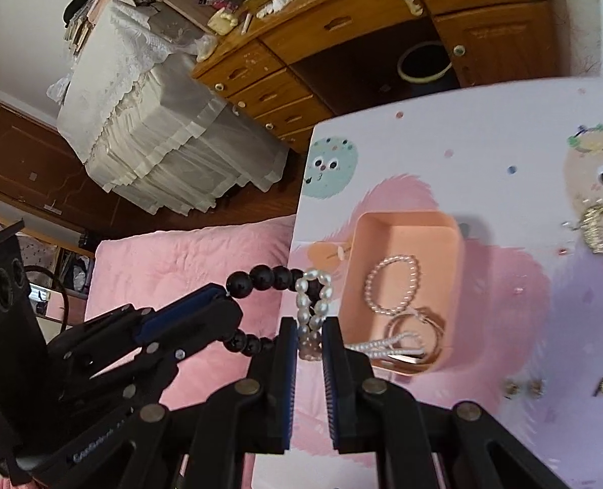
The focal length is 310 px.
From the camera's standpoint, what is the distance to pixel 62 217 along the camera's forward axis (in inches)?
98.09

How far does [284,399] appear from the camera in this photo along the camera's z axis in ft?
0.26

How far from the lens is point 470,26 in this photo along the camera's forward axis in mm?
569

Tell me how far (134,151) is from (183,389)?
48.71 inches

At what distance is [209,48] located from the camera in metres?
0.91

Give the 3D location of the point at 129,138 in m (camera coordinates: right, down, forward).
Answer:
(-0.869, -0.535, 1.317)

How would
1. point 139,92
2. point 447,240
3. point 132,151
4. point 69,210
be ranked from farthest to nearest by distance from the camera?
point 69,210 → point 132,151 → point 139,92 → point 447,240

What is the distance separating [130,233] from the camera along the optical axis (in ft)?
9.22

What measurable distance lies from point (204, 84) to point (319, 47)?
48.3 cm

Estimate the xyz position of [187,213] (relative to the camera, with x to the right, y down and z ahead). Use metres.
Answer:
(-0.792, -0.218, 2.047)

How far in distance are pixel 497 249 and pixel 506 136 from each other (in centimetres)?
15.3

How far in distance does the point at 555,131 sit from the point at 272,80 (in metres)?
0.93

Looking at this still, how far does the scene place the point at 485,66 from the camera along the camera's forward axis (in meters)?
0.68

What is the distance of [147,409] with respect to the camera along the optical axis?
67 mm

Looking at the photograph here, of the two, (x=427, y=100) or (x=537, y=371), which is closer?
(x=537, y=371)

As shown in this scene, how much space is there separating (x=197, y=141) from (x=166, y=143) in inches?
7.16

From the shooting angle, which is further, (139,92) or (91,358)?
(139,92)

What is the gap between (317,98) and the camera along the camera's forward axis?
1039 mm

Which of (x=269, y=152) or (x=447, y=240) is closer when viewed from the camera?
(x=447, y=240)

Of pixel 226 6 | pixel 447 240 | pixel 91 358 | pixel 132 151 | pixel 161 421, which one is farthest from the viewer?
pixel 132 151

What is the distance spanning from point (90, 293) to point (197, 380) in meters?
1.46

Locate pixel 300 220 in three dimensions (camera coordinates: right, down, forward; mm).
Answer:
(-2, -38, 497)

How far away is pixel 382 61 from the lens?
1.14 metres
